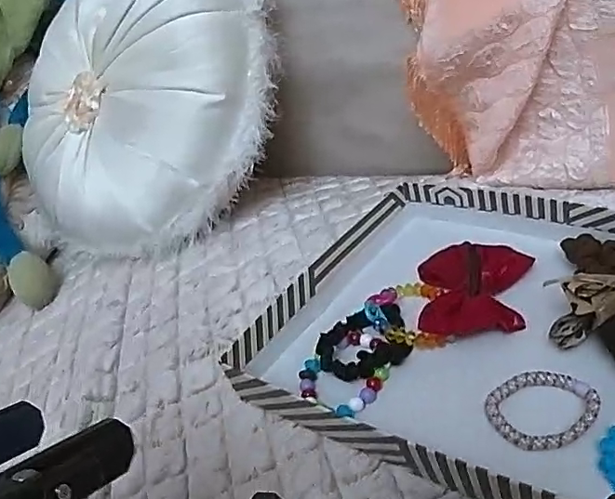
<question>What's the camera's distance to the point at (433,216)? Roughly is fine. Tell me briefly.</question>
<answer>Roughly 19 inches from the viewpoint.</answer>
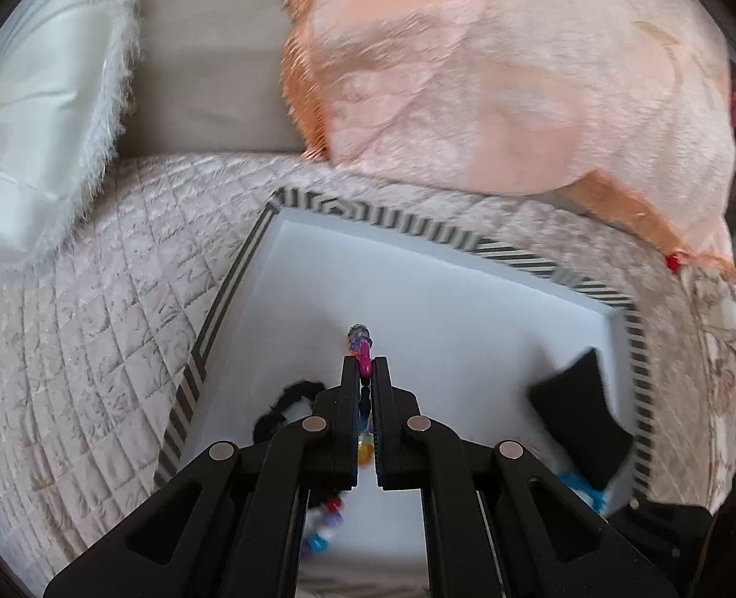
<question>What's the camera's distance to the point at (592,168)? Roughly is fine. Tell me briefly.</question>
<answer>Roughly 9 inches from the viewpoint.</answer>
